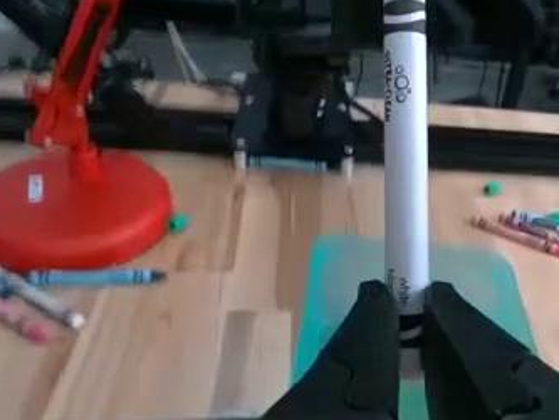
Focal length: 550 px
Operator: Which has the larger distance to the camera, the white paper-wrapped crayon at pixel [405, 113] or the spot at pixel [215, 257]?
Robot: spot at pixel [215, 257]
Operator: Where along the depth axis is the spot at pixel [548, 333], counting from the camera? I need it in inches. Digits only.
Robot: 14.5
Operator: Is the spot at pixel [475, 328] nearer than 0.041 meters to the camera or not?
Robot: no
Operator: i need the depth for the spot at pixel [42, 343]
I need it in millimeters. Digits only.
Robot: 357
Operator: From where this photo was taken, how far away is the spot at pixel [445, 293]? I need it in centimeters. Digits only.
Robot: 9.6
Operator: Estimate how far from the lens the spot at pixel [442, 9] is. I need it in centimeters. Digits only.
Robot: 19.2
